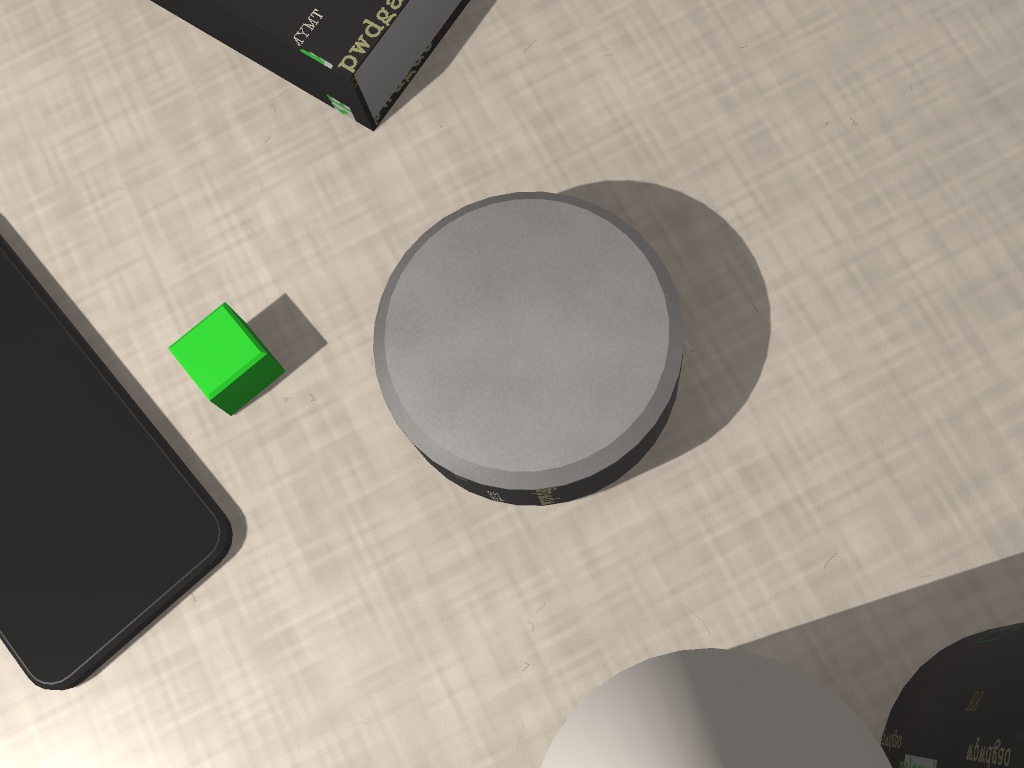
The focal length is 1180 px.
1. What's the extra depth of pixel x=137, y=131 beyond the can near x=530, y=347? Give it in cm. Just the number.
6.9
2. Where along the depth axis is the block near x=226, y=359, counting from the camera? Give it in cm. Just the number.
34.0
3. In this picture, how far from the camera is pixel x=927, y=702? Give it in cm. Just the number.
27.7
